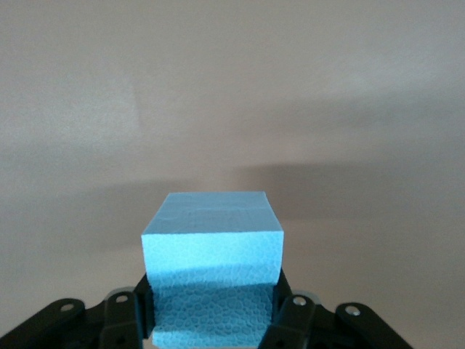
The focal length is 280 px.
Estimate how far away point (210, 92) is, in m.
0.274
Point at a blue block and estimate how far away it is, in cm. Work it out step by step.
Pixel: (212, 245)
Endpoints: (146, 271), (279, 269)
Size in pixels = sqrt((279 - 146)^2 + (271 - 269)^2) = 133 px
Physical size: about 5.7 cm
Distance = focal length * physical size / size in pixels = 280 * 5.7 / 133 = 12.0 cm
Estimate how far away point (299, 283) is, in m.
0.316
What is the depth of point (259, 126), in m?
0.280
